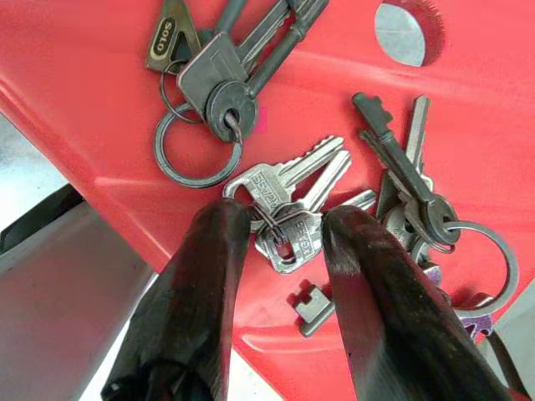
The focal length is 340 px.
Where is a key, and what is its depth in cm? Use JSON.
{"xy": [435, 209], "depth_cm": 12.0}
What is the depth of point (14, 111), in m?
0.09
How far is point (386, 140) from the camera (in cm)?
12.1
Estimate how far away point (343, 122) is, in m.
0.12
